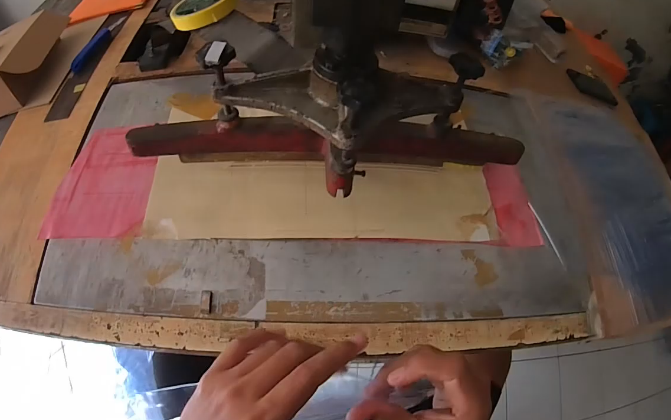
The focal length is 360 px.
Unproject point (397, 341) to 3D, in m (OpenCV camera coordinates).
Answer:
(0.068, 0.138, 0.365)

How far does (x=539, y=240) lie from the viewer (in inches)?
17.52

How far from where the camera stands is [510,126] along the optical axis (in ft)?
1.818

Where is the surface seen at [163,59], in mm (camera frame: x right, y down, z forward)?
(-291, -274, 549)

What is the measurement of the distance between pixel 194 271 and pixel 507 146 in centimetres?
40.9

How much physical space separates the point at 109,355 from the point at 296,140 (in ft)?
3.599

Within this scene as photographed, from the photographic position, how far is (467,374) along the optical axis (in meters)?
0.204

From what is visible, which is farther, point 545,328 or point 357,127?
point 545,328

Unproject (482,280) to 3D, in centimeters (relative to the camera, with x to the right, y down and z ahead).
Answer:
(17.9, 8.0, 40.7)

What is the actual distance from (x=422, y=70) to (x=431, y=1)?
5.61 inches

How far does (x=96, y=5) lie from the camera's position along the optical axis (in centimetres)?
66.5

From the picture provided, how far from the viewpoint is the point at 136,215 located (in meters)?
0.401

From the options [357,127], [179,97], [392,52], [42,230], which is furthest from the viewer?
[392,52]

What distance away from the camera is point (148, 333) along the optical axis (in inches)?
13.20

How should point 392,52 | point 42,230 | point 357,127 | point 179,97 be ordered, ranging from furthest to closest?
point 392,52
point 179,97
point 42,230
point 357,127

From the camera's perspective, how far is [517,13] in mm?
558

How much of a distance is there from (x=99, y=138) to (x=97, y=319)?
287mm

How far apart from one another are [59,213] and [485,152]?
56.5 cm

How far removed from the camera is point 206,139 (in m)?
0.384

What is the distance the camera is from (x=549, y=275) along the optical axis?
0.420 meters

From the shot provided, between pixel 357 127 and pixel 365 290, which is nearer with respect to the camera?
pixel 357 127

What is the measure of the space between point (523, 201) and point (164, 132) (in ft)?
1.577

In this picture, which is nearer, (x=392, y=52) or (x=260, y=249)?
(x=260, y=249)
